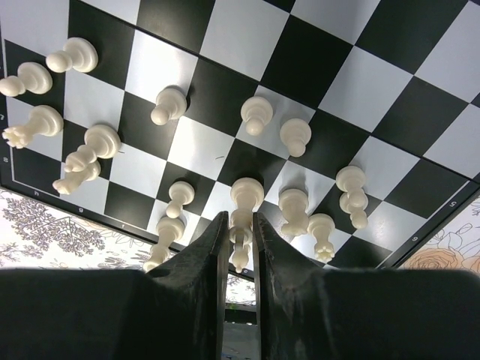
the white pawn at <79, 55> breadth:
0.02m.
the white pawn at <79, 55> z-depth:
0.14m.
